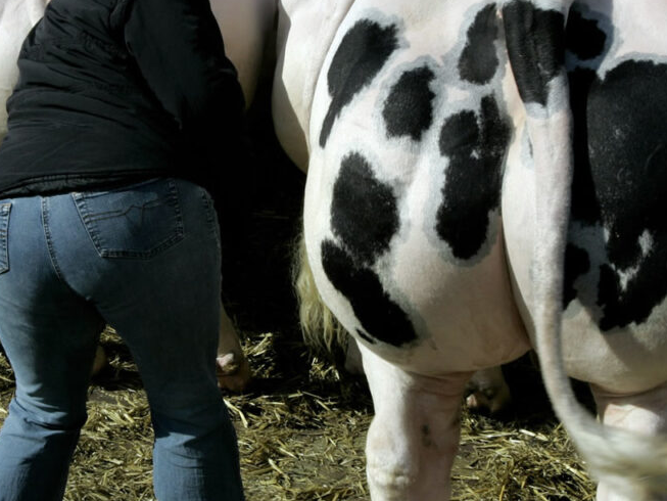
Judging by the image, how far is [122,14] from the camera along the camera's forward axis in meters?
2.44

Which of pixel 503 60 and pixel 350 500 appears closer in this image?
pixel 503 60

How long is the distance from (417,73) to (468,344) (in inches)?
22.1

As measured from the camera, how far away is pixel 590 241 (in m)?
2.18

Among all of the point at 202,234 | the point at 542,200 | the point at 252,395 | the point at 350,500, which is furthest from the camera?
the point at 252,395

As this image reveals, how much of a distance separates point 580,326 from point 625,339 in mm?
86

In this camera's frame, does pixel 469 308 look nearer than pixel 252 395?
Yes

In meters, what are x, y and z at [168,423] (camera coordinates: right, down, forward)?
(-0.38, 0.40, 2.69)

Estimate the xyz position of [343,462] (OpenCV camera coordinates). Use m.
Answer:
(0.03, 0.72, 4.00)

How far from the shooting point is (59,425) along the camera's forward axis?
273 centimetres

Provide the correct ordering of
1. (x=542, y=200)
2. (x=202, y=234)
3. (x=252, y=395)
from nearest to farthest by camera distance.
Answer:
(x=542, y=200) < (x=202, y=234) < (x=252, y=395)

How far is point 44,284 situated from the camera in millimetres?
2452

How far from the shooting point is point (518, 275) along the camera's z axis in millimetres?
2260

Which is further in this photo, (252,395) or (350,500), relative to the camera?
(252,395)

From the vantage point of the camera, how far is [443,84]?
2.28 m

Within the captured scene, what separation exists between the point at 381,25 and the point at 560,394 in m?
0.82

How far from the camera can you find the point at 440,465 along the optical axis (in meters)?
2.77

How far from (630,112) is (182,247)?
953mm

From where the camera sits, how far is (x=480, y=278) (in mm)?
2292

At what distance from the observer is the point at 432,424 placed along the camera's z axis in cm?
272

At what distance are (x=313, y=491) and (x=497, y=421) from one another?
83 cm

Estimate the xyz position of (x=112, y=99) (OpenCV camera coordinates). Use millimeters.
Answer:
(-463, -316, 2446)

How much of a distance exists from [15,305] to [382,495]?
955 mm
